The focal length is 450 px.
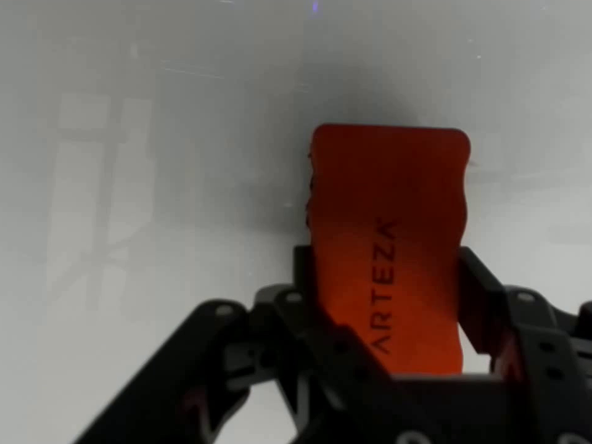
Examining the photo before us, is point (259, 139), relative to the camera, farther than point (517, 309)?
Yes

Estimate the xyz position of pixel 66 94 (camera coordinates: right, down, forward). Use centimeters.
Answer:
(-8.3, -4.6, 16.4)

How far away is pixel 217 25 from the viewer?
17.0 centimetres

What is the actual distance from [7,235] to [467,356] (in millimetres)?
184

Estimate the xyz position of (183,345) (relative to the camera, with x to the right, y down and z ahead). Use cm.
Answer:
(-2.6, 2.8, 10.3)

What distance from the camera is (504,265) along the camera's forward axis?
7.84 inches

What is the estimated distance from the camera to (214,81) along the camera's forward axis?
171mm

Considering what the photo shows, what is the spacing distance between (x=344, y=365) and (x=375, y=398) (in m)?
0.012

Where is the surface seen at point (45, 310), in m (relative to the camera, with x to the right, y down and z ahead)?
(-0.092, 0.033, 0.167)

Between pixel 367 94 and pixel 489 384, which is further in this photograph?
pixel 367 94

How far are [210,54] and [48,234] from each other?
0.293 ft

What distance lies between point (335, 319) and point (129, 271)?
7.9 centimetres

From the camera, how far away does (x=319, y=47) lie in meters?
0.177

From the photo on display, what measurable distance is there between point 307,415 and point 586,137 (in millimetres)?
181

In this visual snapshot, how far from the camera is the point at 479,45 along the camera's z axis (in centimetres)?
19.1

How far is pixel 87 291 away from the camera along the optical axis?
0.552 feet

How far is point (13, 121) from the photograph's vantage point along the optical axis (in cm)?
16.2

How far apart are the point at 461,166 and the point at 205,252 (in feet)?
0.325

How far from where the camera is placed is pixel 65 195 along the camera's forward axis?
0.542 ft

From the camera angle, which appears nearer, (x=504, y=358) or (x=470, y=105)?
(x=504, y=358)

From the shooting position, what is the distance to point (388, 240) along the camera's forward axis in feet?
0.491
